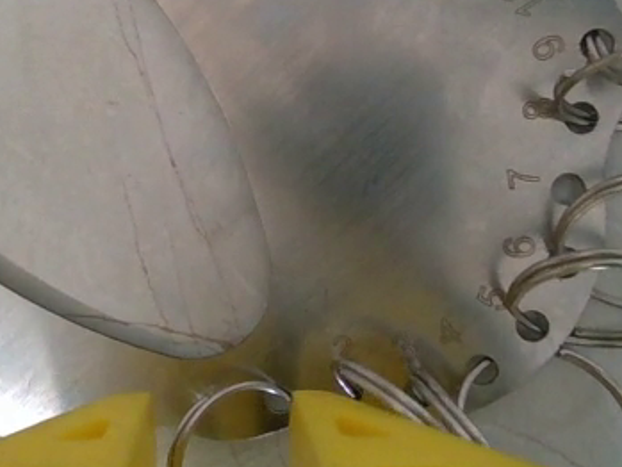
How far into the scene is the point at [405, 152], counting from the camera? Roughly is fine. The point at [405, 152] sits 10 cm from the camera.
what is distance between the point at [580, 36] and the point at [409, 168]
Roughly is fine. Taking depth into account, the point at [580, 36] and the point at [409, 168] are 3 cm apart.
The point at [164, 59]: more than 20 cm from the lens or not? No.
What's the range from the camera to the point at [266, 253]? Roughly is fine. The picture puts the point at [266, 253] at a depth of 10 cm.
How far into the scene is the point at [601, 179], counting from the camera? Roughly is fine. The camera sees the point at [601, 179] at a depth of 10 cm.
i need the depth for the point at [409, 168]
Roughly is fine. Measured from the camera, the point at [409, 168] is 10 cm away.
What's the z-distance of the point at [236, 396] from the camera? Roughly is fine. The point at [236, 396] sits 11 cm from the camera.
